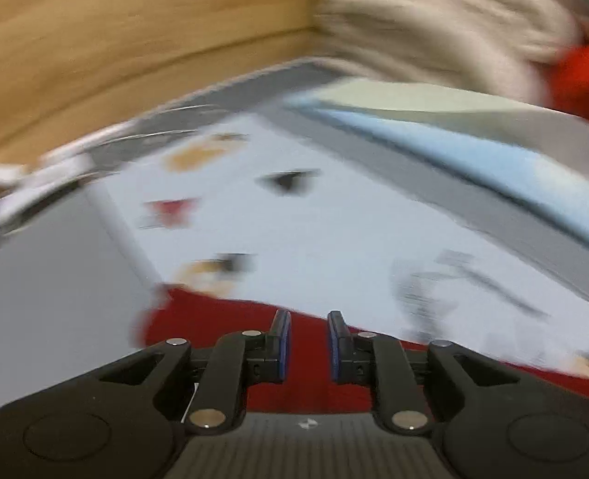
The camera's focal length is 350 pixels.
Where in the image can you see the wooden headboard? If something is missing from the image, reply can't see it.
Answer:
x=113, y=32
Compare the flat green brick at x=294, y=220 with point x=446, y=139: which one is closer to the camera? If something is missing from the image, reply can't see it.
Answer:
can't see it
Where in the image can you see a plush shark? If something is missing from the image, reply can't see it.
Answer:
can't see it
Point to a white printed sheet, then give the depth in cm. If something is missing from the image, reply can't see it.
Answer:
x=321, y=241, 39.4 cm
